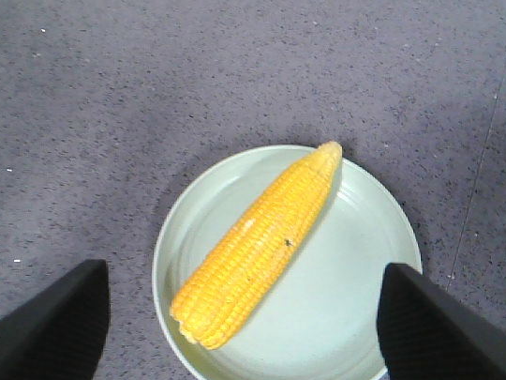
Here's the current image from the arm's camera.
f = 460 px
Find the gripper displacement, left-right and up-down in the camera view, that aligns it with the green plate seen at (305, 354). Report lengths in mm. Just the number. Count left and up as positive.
-42, -164
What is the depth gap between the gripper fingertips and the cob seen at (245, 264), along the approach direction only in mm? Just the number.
175
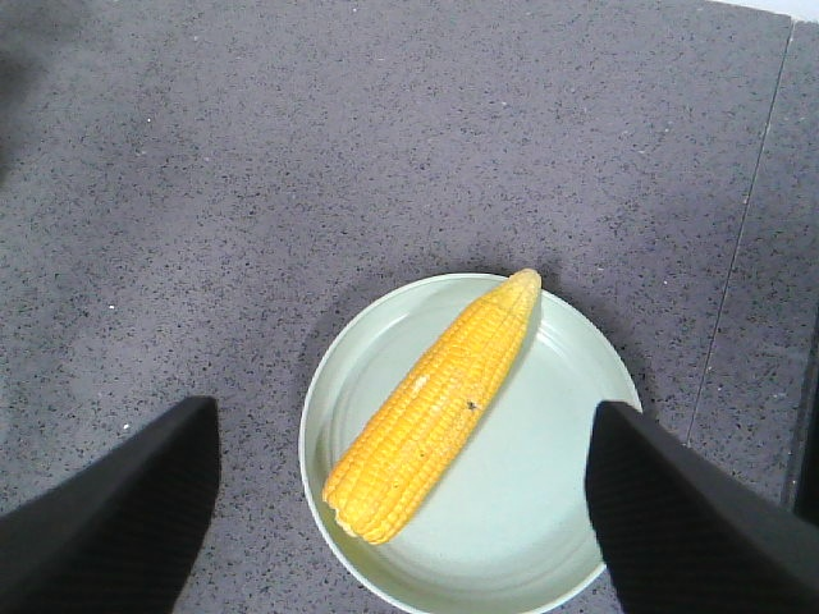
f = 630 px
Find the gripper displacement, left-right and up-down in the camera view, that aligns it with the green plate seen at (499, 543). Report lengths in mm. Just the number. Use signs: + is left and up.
-51, -189
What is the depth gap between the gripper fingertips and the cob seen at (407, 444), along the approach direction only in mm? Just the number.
183
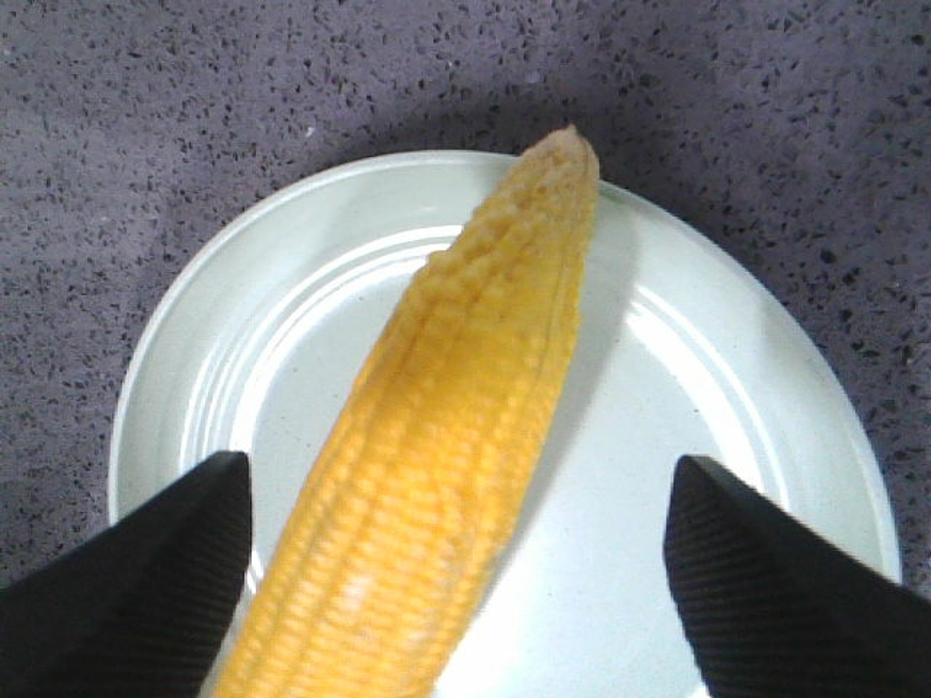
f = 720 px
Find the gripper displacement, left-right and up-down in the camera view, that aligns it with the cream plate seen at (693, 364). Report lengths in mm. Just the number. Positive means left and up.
-52, +3
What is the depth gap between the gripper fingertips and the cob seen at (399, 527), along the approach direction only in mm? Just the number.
6
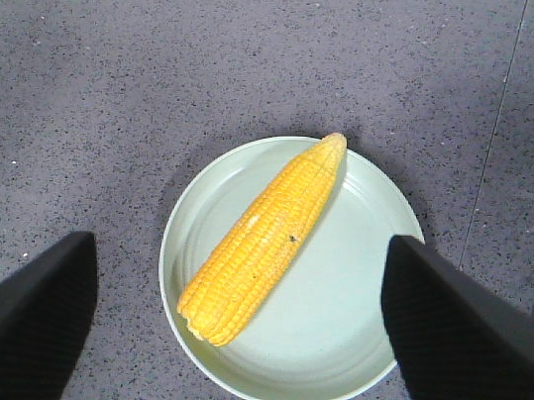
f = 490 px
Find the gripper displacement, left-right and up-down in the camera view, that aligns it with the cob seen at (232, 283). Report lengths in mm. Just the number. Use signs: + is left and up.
+7, -137
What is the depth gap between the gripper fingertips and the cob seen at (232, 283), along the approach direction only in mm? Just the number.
178
